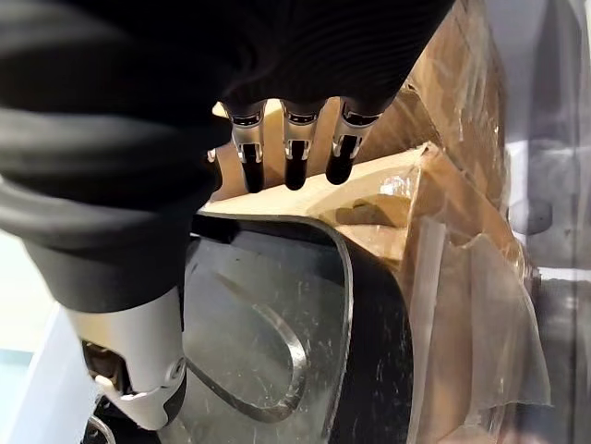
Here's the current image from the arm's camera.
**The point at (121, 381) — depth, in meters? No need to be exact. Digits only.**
0.07

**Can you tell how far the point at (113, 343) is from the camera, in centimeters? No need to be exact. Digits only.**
7

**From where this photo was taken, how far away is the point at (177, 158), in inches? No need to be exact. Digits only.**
2

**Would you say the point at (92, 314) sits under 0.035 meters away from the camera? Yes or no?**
No

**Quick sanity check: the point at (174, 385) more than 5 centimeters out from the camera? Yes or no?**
Yes

